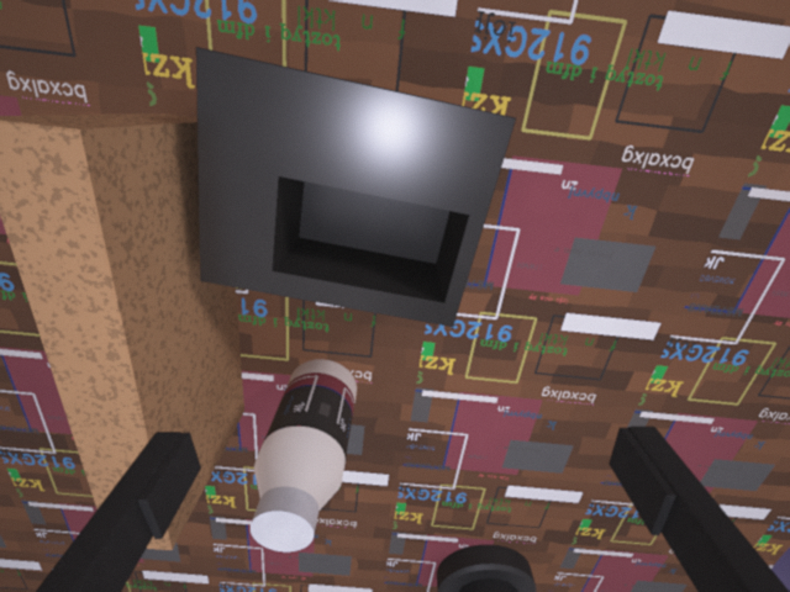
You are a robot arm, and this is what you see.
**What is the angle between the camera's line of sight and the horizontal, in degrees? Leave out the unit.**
65

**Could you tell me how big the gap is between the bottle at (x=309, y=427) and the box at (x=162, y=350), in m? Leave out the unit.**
0.033

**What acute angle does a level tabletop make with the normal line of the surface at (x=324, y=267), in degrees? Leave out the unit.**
0

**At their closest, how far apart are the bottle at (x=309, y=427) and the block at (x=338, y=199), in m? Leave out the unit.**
0.074

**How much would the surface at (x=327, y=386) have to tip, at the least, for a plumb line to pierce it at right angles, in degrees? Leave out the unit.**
90

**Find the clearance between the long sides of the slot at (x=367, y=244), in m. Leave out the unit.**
0.044

